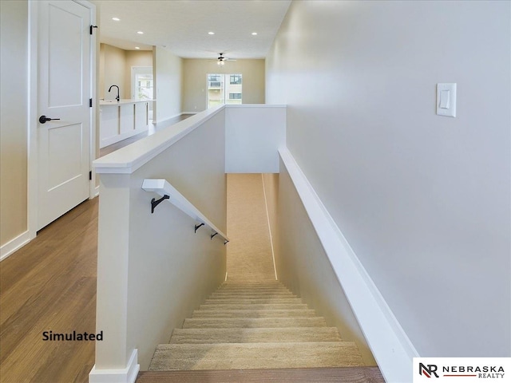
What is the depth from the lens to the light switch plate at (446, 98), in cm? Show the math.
Opposite edges: (446, 82), (446, 116)
True size across the view ≈ 10.4 cm
Size in the image = 116 - 82 = 34 px
Focal length ≈ 390 px
Distance from the camera = focal length × true size / size in the image = 390 × 10.4 / 34 = 119.3 cm
